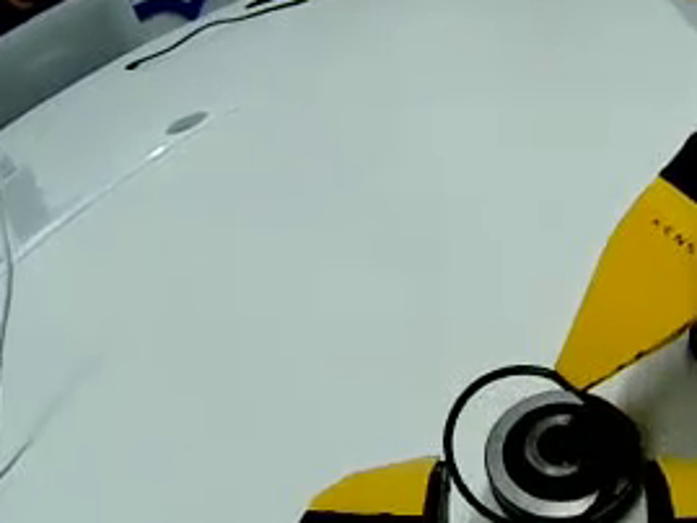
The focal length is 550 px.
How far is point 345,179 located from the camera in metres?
0.313

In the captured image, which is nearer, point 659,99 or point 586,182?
point 586,182

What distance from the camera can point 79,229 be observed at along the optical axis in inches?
14.78

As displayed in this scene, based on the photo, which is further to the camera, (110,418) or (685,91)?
(685,91)

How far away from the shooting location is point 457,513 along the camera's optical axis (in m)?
0.145

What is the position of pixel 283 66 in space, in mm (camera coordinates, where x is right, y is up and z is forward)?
(-76, 195, 542)

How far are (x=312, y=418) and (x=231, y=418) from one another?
0.034 meters

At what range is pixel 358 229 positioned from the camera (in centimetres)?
27.0

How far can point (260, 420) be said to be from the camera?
19.5cm

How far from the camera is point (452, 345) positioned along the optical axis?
19.5 cm

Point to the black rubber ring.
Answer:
(459,451)

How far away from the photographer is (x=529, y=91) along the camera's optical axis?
0.345 metres

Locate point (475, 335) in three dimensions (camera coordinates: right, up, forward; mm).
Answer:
(45, -27, 195)

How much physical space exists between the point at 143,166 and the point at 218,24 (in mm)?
546

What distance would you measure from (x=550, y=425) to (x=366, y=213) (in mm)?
166

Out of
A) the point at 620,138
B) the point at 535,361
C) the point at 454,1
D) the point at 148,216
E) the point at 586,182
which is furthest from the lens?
the point at 454,1

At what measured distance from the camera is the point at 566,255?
0.694 ft

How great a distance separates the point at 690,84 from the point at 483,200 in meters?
0.186
